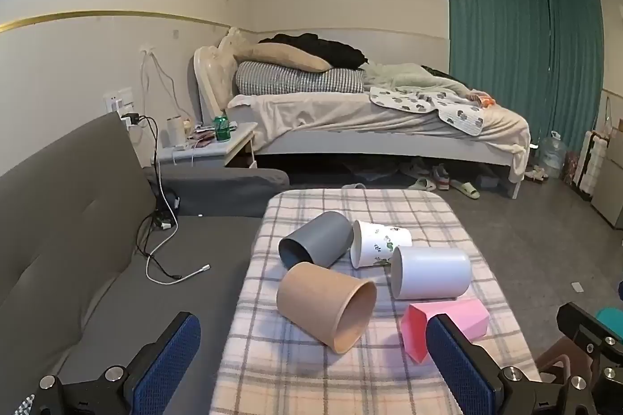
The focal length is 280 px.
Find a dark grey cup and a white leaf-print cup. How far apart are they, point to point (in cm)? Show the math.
Dark grey cup: pixel (315, 239), depth ≈ 37.6 cm
White leaf-print cup: pixel (378, 243), depth ≈ 37.8 cm
Gap across the image ≈ 8.8 cm
Depth gap = 37.8 - 37.6 = 0.2 cm
Straight-line distance = sqrt(gap across the image^2 + depth gap^2) = sqrt(8.8^2 + 0.2^2) = 8.8 cm
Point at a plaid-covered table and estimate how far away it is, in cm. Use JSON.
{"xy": [304, 400], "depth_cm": 25.1}
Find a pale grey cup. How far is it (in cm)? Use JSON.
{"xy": [432, 273], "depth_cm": 31.8}
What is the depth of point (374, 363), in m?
0.284
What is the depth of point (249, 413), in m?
0.237
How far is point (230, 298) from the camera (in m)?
0.632
